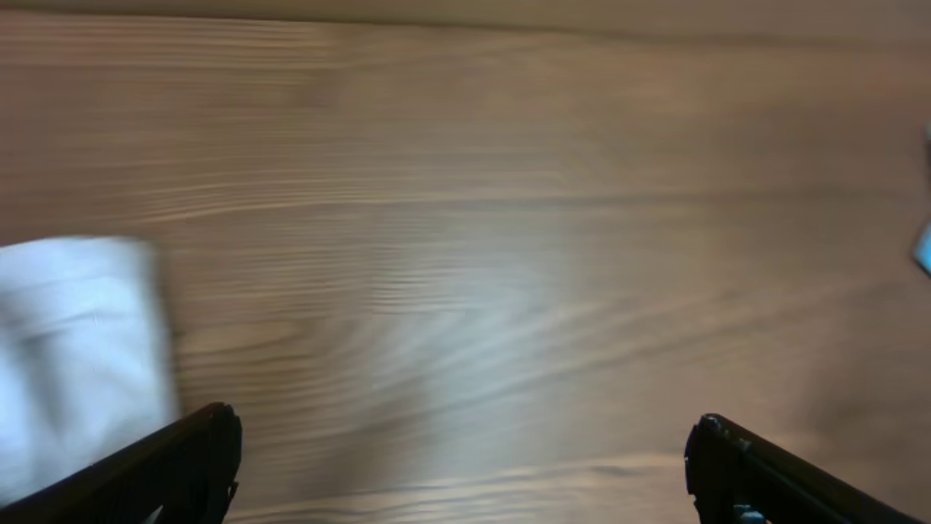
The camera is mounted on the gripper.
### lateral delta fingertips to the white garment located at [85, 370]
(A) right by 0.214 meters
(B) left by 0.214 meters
(B)

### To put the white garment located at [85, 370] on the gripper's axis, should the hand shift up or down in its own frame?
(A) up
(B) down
(B)

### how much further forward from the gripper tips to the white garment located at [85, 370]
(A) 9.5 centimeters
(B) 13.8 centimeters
(B)

